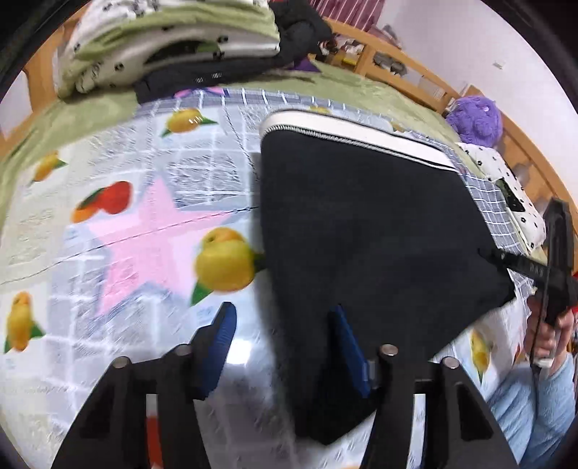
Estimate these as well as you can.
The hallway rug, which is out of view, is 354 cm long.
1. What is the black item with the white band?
It is a pair of black pants.
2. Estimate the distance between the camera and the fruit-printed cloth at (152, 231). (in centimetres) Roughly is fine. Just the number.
18
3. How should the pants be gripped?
Pinch the fabric at an edge
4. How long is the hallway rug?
354 cm
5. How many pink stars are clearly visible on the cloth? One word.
One
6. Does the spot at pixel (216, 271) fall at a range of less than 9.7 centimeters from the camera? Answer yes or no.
No.
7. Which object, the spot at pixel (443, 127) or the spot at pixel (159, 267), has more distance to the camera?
spot at pixel (443, 127)
